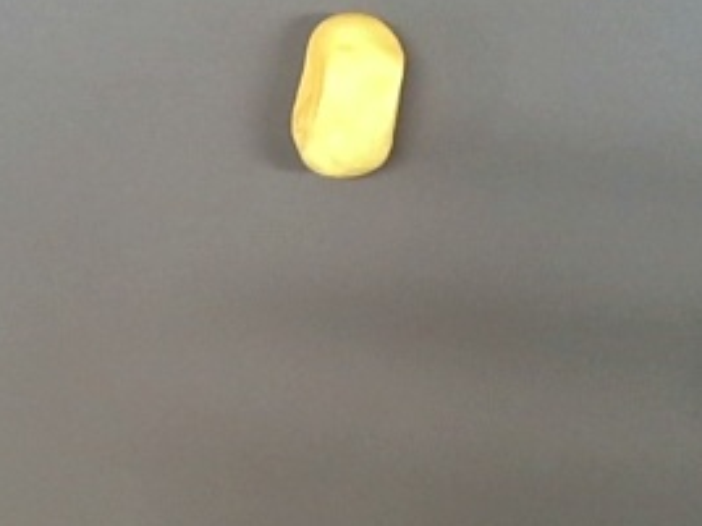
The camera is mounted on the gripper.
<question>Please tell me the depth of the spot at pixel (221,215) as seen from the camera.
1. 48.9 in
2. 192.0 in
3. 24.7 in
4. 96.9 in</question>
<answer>3</answer>
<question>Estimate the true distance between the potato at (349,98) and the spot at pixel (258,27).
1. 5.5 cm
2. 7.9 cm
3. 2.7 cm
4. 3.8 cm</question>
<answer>2</answer>
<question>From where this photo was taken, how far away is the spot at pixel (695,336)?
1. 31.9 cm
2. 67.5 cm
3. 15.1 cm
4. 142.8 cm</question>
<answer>2</answer>
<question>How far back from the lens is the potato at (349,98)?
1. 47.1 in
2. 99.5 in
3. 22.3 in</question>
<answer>3</answer>
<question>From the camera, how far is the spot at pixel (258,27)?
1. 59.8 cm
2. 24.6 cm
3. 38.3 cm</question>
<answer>1</answer>
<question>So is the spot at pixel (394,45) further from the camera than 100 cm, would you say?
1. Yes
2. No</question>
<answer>2</answer>
